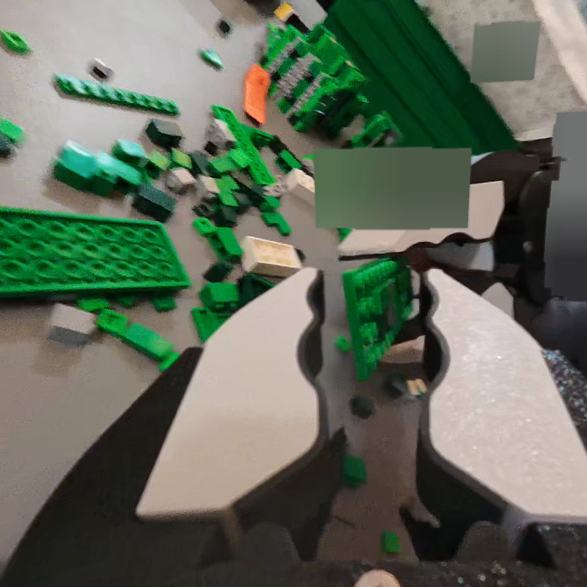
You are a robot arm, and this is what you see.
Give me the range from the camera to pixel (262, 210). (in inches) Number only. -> 10.5
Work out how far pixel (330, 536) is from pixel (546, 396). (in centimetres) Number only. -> 12.6
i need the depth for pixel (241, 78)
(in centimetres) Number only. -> 35.6
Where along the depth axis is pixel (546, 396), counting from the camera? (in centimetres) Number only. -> 7.4
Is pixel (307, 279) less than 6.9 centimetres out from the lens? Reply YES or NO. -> NO
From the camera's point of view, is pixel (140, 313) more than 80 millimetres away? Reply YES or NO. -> YES
